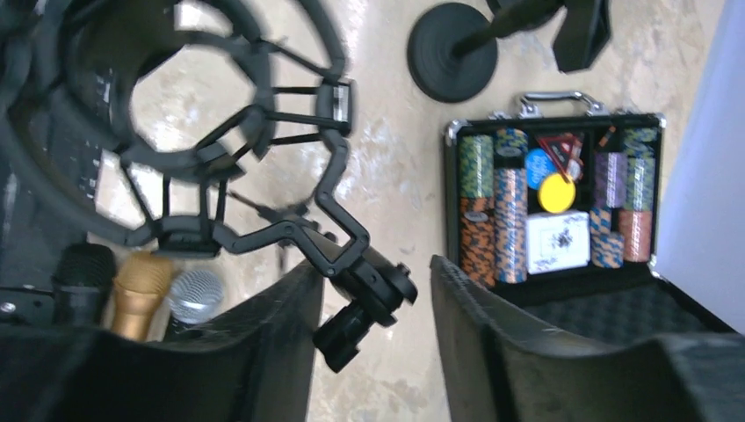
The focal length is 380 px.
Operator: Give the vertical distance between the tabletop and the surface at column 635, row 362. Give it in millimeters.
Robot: 406 millimetres
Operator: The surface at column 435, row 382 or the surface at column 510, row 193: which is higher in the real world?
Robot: the surface at column 510, row 193
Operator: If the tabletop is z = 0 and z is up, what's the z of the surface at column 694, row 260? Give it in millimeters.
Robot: 48 millimetres
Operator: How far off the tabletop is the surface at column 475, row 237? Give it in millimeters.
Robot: 43 millimetres
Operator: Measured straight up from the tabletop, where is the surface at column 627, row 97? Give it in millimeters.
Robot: 0 millimetres
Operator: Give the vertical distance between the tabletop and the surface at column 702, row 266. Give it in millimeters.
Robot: 60 millimetres
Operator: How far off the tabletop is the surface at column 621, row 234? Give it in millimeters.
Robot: 37 millimetres
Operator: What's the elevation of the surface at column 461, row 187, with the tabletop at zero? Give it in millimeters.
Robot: 32 millimetres
